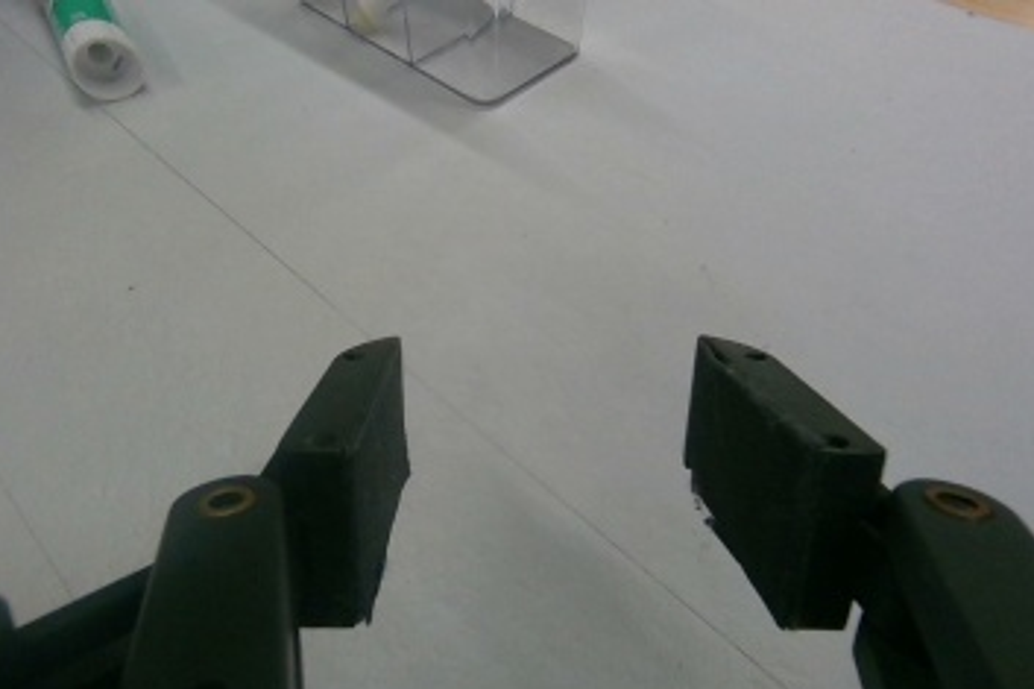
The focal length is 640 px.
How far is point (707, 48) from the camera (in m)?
0.266
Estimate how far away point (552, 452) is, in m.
0.162
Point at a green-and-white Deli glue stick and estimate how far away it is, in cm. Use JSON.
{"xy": [98, 48], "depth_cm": 23.6}
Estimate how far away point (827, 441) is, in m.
0.070
